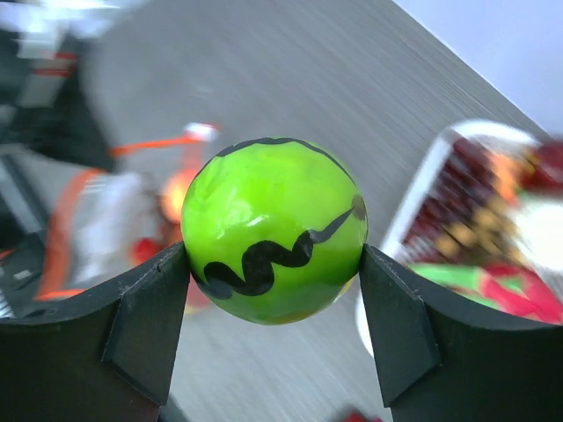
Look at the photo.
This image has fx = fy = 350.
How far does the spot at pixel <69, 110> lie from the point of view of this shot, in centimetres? Estimated at 28.3 centimetres.
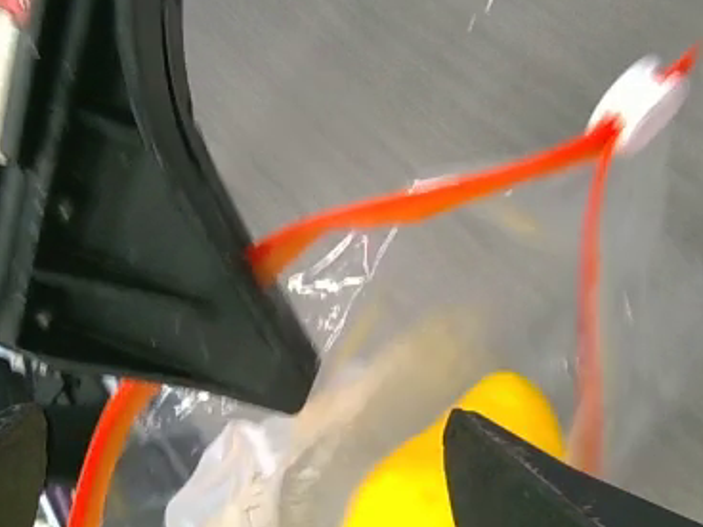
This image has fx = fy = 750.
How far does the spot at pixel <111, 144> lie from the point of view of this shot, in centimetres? Estimated at 16.8 centimetres.
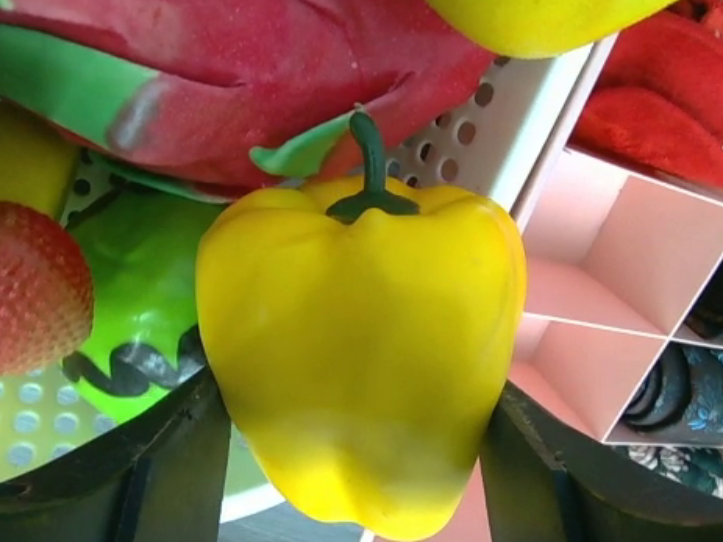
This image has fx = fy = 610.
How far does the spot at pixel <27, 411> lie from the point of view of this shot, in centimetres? Estimated at 19.0 centimetres.
